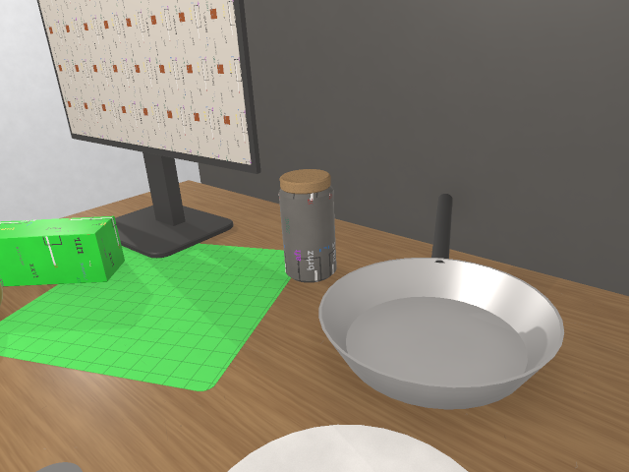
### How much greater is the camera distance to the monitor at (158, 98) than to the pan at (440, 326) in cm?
~19.8cm

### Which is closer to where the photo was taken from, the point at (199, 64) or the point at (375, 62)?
The point at (199, 64)

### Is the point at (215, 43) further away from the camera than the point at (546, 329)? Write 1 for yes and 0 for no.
1

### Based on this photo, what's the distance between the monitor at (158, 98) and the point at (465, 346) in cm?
~56.1cm

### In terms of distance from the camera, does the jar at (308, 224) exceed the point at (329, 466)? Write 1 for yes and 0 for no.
1

